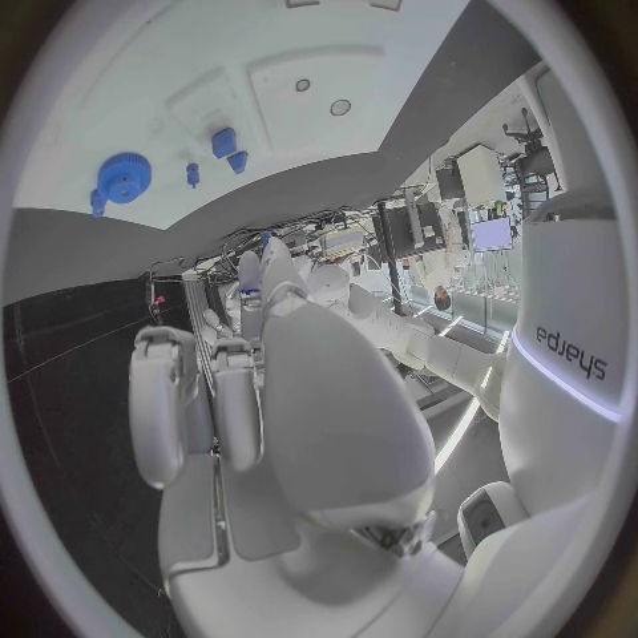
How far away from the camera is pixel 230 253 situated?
55.9cm

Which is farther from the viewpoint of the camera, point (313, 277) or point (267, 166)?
point (313, 277)

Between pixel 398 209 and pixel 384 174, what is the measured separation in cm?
107.9

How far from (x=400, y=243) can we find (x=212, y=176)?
4.352 feet

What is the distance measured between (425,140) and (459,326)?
4549mm

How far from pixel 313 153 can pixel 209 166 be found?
0.14m

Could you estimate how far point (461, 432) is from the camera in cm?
121.4

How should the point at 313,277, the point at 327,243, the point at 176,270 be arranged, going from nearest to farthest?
the point at 313,277 < the point at 176,270 < the point at 327,243

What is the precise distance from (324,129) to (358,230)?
685mm

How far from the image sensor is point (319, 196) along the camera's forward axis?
0.39 m

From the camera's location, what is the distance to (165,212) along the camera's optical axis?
0.694 ft

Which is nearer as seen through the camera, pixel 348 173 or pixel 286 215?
pixel 348 173

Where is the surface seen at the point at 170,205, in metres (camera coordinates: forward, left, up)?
(0.203, 0.219, 0.140)

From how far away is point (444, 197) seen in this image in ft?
5.84

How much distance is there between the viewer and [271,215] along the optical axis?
429 millimetres

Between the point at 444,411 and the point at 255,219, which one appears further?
the point at 444,411

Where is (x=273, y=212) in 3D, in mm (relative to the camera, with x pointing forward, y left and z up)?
(406, 99, 211)

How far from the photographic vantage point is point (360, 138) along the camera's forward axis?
0.20 meters

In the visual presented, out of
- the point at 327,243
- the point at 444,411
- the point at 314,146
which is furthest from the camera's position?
the point at 444,411

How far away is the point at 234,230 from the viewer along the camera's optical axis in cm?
43.6

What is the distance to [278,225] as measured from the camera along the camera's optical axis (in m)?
0.52

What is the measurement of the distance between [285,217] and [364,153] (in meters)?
0.28

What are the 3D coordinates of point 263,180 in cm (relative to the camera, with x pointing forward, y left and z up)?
(25.2, 8.0, 18.1)
